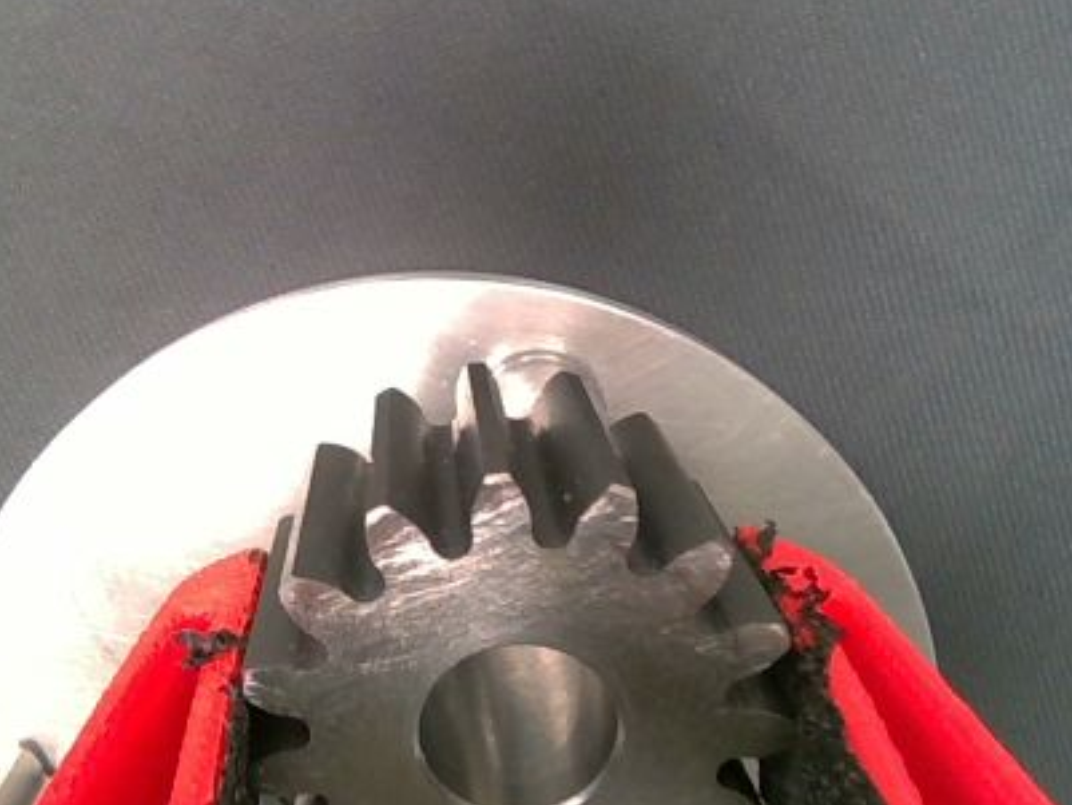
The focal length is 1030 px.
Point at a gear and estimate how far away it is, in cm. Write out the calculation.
Position in the image: (530, 645)
Edge pixels: (249, 663), (783, 647)
Apparent span = √((783 − 249)² + (663 − 647)²) = 534 px
Physical span ≈ 3.9 cm
Depth = focal length × physical span / apparent span = 1030 × 3.9 / 534 = 7.5 cm
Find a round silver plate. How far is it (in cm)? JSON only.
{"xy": [177, 472], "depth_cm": 13.2}
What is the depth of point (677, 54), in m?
0.13
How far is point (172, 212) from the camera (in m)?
0.13
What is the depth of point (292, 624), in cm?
7.7
